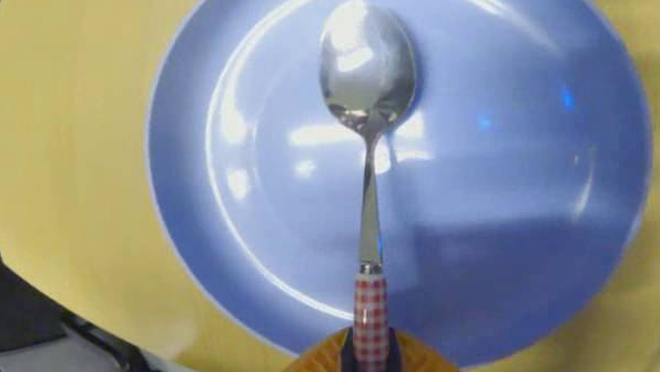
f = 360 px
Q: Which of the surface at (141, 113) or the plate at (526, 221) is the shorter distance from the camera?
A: The plate at (526, 221)
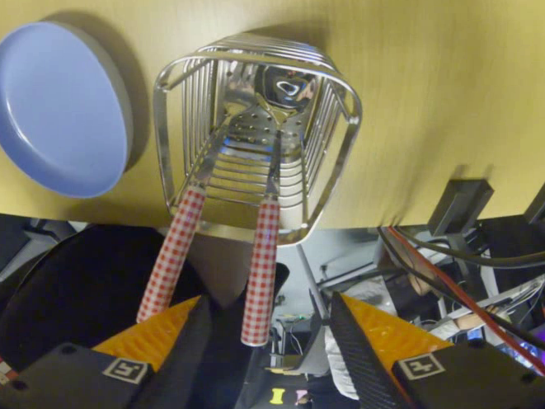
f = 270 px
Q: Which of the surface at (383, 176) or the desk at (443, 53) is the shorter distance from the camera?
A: The desk at (443, 53)
